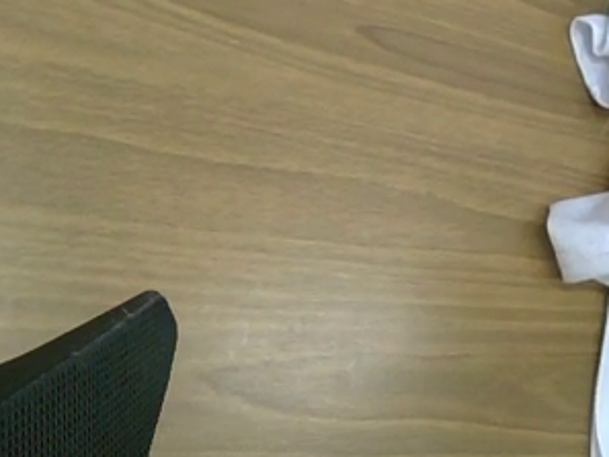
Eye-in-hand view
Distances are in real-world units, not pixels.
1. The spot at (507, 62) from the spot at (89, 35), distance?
186 millimeters or so.
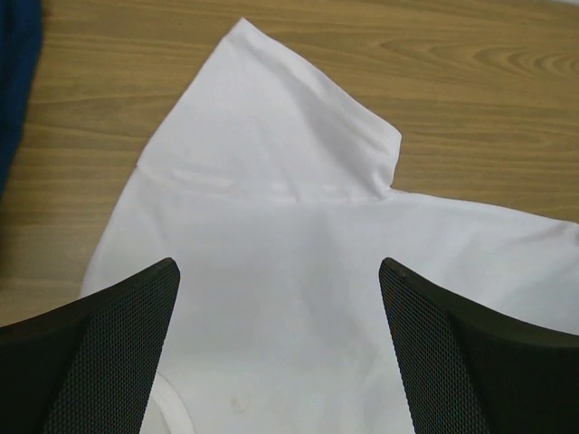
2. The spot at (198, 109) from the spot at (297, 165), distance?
83 millimeters or so.
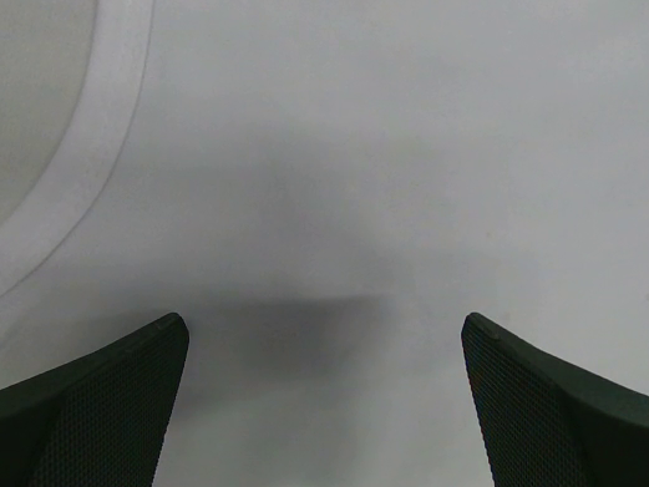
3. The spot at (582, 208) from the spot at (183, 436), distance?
173 millimeters or so.
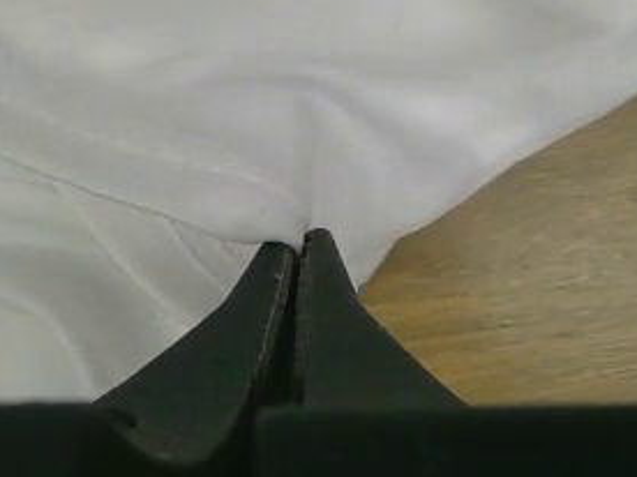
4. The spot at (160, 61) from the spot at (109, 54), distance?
10 millimeters or so.
